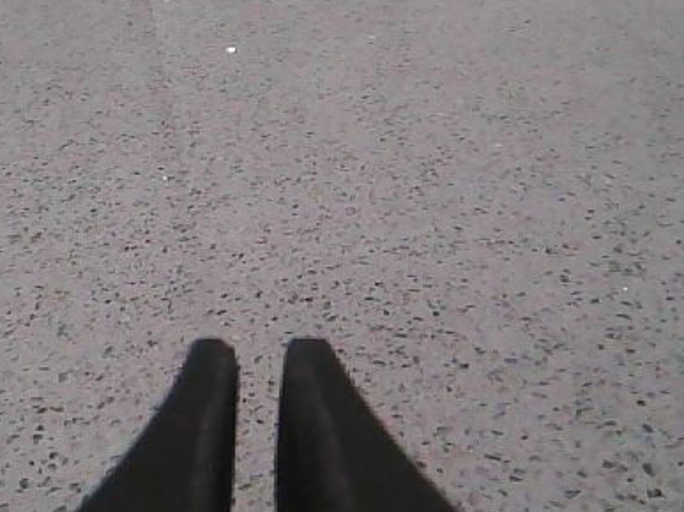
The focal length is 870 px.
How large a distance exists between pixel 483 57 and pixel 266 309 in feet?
0.678

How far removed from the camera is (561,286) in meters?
0.256

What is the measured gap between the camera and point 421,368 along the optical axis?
0.756 ft

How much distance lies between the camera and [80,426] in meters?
0.218

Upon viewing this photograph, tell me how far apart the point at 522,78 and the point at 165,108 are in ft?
0.514

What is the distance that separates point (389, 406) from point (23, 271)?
5.13 inches

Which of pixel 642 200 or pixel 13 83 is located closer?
pixel 642 200

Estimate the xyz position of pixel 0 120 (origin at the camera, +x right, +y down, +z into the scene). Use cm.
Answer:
(-15.3, -6.0, 37.7)

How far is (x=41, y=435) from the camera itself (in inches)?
8.49

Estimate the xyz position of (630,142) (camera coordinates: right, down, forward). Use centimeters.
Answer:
(10.4, -4.2, 32.6)

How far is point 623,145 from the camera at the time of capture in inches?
12.80

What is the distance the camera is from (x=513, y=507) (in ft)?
0.636

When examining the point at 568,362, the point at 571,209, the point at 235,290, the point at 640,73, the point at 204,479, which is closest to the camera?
the point at 204,479

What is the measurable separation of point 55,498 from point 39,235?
0.119 meters

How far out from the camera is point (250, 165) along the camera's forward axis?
0.328 m

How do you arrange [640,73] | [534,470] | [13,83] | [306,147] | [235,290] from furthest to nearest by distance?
[13,83] → [640,73] → [306,147] → [235,290] → [534,470]

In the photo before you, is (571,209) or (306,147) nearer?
(571,209)

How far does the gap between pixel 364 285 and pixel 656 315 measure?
0.256 feet

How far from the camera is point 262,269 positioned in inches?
10.64

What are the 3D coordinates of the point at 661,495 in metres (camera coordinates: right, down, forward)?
(0.065, 0.048, 0.196)

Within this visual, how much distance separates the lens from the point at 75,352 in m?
0.241

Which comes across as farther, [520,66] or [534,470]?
[520,66]
